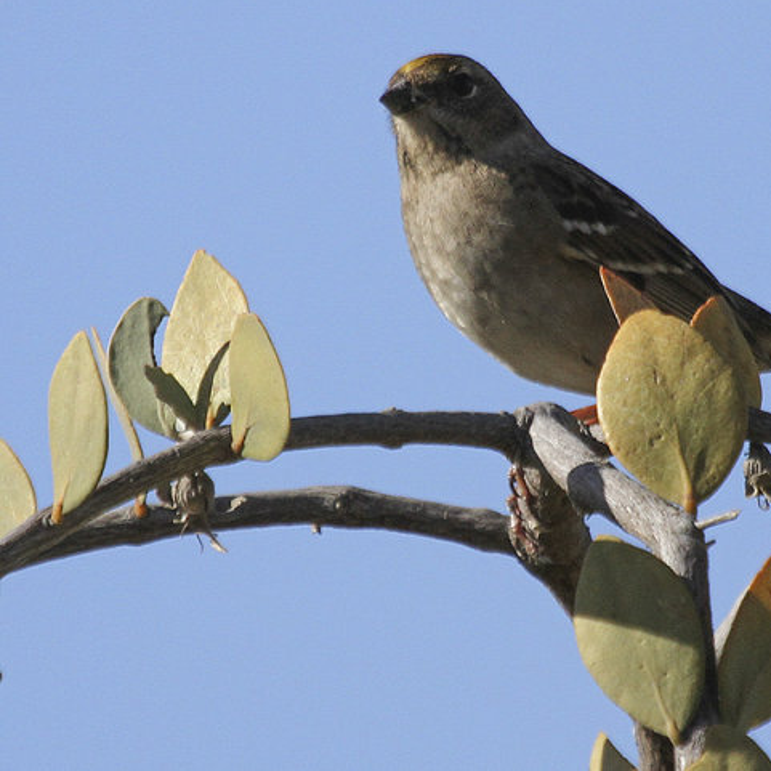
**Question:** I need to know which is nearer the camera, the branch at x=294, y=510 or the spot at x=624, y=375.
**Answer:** Looks like the spot at x=624, y=375.

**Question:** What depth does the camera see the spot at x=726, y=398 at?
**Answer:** The depth is 42.9 cm.

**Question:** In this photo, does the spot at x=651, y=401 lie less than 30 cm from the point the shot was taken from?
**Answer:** no

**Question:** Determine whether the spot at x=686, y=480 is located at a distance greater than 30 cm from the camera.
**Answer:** yes

